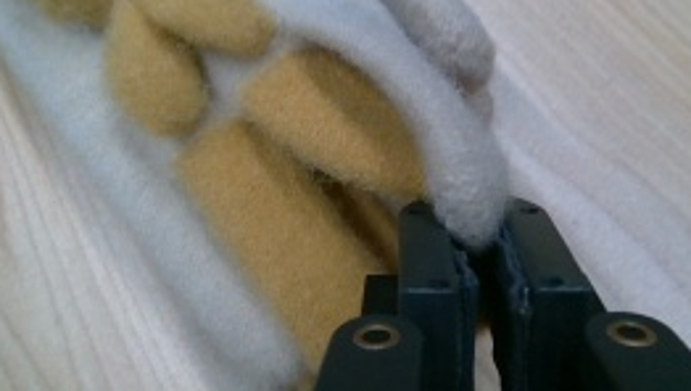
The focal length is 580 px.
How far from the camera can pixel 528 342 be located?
2.79 inches

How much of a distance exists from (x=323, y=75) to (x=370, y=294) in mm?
38

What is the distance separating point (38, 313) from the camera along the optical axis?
0.478 ft

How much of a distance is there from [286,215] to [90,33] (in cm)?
5.2

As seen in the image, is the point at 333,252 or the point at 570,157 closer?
the point at 333,252

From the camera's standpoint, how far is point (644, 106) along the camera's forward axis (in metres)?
0.14

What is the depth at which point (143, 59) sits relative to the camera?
0.315 feet

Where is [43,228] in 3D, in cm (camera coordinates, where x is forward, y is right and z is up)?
(15.4, -7.5, -0.8)

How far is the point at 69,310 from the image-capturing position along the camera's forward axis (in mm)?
145

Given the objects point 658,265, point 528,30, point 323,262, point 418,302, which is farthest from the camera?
point 528,30

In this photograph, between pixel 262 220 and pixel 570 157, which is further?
pixel 570 157

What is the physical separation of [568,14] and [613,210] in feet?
0.19

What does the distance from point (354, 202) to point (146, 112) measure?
3.6 centimetres

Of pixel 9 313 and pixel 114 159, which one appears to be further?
pixel 9 313

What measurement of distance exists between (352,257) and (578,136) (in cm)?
8.0

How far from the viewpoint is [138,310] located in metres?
0.14

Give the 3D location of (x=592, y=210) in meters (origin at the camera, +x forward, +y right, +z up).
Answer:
(0.135, 0.061, -0.004)

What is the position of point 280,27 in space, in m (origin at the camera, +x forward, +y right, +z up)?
(0.099, -0.010, 0.028)

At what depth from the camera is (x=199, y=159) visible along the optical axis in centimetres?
9.7

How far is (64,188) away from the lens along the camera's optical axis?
0.16 metres

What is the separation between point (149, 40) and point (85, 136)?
0.03 meters

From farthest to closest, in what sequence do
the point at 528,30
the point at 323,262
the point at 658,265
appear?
the point at 528,30
the point at 658,265
the point at 323,262

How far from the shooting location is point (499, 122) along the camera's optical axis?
0.15 metres
